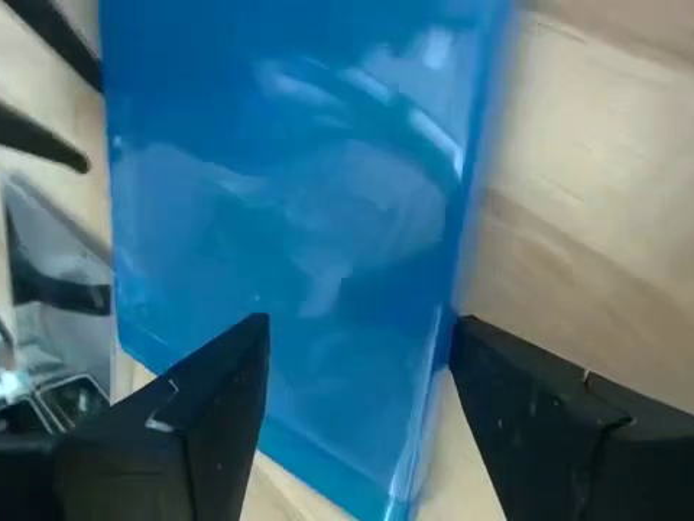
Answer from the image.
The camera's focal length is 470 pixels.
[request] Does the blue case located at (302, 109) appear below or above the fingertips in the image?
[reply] above
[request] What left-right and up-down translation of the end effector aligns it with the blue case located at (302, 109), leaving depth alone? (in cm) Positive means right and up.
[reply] [-1.7, 5.0]
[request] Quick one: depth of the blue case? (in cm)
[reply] 12.5
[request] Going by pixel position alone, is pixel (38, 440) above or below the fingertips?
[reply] below
